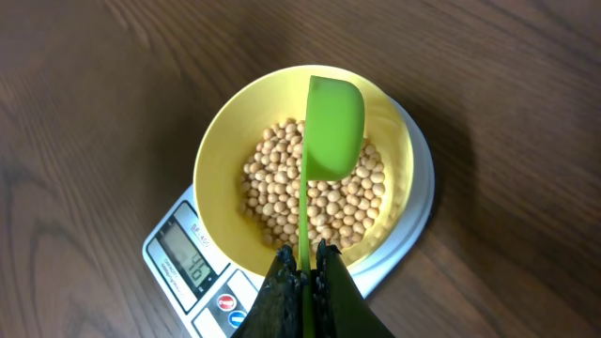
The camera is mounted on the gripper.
Q1. Which one is deeper in the image, the spot at pixel (333, 54) or the spot at pixel (333, 187)?
A1. The spot at pixel (333, 54).

Q2. ok so the spot at pixel (264, 100) and the spot at pixel (171, 319), which one is further away from the camera in this shot
A2. The spot at pixel (171, 319).

Q3. Depth reading at the spot at pixel (359, 172)?
A3. 187 millimetres.

Q4. Depth reading at the spot at pixel (486, 314)?
A4. 183 millimetres.

Q5. How far is the spot at pixel (359, 172) from the spot at pixel (551, 139)?
A5. 138 millimetres.

Q6. At what distance from the camera does the spot at pixel (551, 139) appear?
A6. 205 millimetres.

Q7. Report the point-to-point distance between the spot at pixel (264, 100) and the spot at pixel (333, 187).
A7. 70 millimetres.

